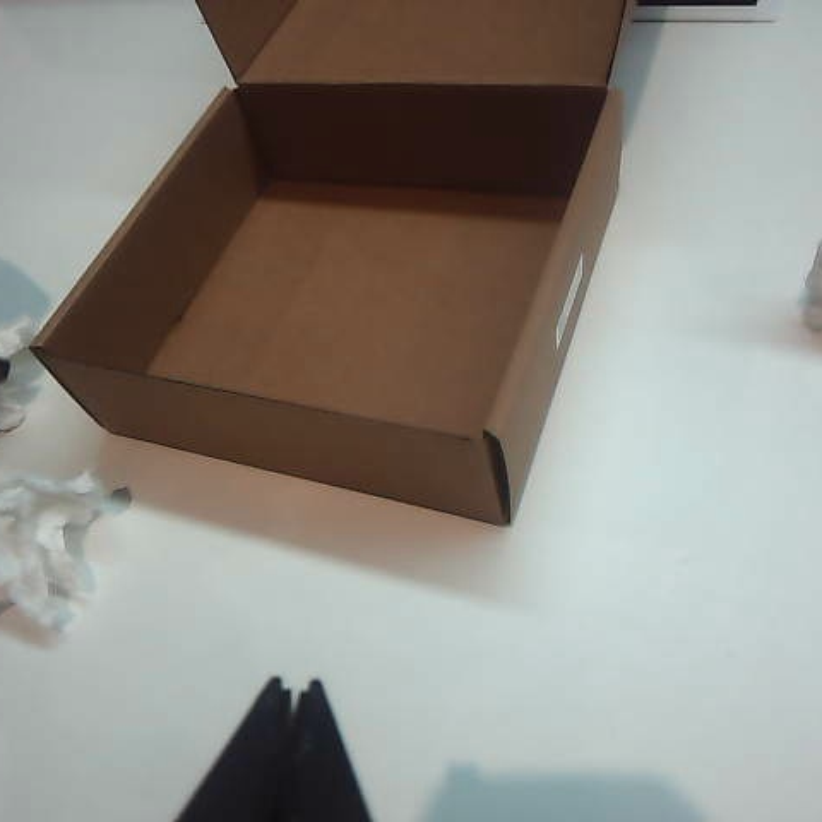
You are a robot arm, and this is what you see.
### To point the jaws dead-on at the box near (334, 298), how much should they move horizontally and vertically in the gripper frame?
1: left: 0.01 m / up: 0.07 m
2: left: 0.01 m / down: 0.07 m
2: left: 0.01 m / down: 0.07 m

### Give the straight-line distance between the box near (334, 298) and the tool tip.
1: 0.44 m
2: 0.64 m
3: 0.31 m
3: 0.31 m

